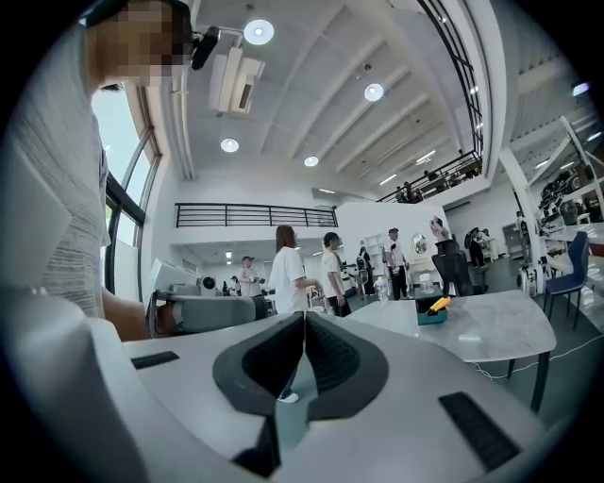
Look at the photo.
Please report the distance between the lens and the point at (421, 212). 342.0 centimeters
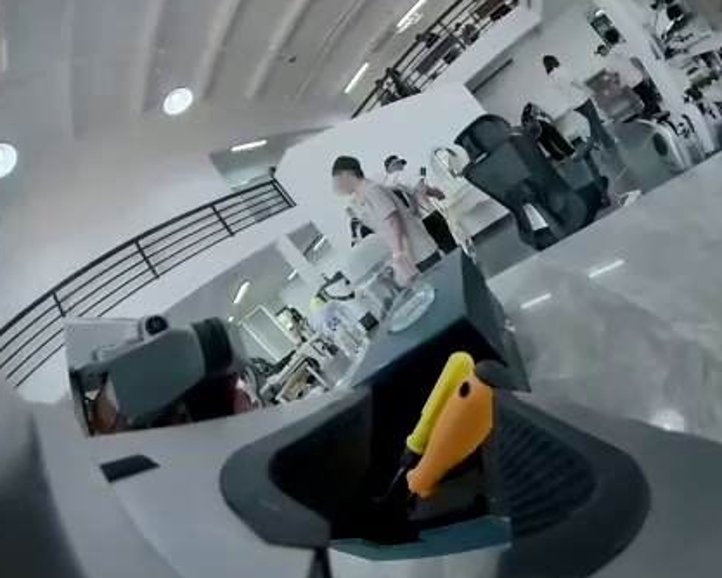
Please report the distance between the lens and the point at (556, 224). 108.3 centimeters
